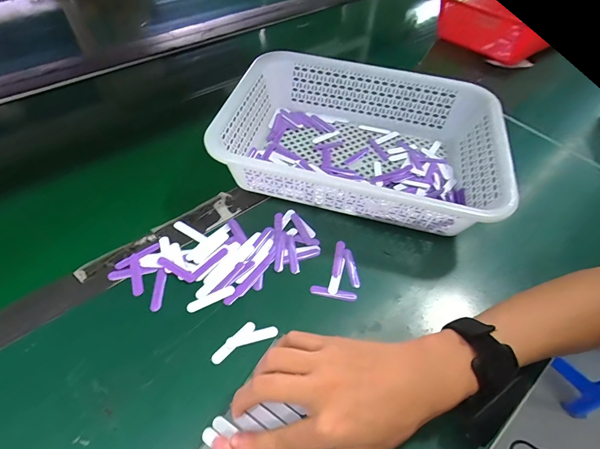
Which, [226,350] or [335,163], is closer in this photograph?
[226,350]

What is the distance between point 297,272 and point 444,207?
17.5 cm

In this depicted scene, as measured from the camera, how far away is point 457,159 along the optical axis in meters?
0.51

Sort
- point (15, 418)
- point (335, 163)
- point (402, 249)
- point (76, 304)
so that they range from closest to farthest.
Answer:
point (15, 418)
point (76, 304)
point (402, 249)
point (335, 163)

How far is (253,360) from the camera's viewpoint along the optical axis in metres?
0.32

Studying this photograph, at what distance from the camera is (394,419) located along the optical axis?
239mm

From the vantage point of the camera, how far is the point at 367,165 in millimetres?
497

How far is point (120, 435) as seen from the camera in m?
0.28

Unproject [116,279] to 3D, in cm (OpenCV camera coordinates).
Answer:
(-20.1, 6.0, 36.3)

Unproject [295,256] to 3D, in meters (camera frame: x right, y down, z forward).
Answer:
(-0.005, 0.038, 0.393)

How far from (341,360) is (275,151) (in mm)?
329

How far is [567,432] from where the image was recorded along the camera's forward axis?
3.118 feet

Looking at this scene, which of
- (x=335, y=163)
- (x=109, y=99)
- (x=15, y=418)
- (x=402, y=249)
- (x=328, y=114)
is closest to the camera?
(x=15, y=418)

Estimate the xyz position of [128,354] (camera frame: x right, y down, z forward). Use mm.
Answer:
(-164, 125, 317)

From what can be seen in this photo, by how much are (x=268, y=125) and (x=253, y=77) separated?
0.249 ft

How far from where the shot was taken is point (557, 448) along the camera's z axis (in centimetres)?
95.8

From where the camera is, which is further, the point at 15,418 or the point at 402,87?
the point at 402,87

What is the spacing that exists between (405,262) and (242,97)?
0.31 meters

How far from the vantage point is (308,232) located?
415 mm

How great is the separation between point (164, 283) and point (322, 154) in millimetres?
287

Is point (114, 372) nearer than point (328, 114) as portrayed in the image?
Yes

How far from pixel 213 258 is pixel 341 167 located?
0.23 m

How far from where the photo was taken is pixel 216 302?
0.35m
